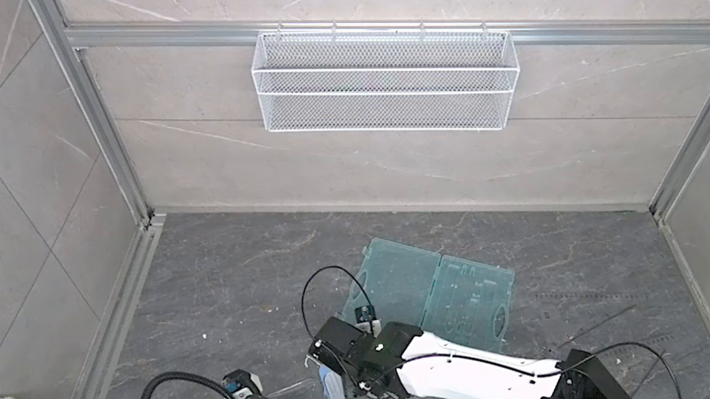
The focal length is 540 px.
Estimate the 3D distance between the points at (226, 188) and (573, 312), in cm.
79.1
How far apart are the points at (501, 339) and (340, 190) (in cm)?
48.5
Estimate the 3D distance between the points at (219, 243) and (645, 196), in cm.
97.8
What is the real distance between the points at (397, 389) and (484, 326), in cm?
42.3
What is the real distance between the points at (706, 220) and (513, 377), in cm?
82.3
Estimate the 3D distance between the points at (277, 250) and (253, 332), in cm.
20.5
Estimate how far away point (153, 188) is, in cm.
123.3
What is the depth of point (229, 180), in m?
1.212
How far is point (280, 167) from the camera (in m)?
1.178
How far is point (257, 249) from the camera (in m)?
1.167
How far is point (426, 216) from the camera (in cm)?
122.1
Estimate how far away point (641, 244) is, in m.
1.175
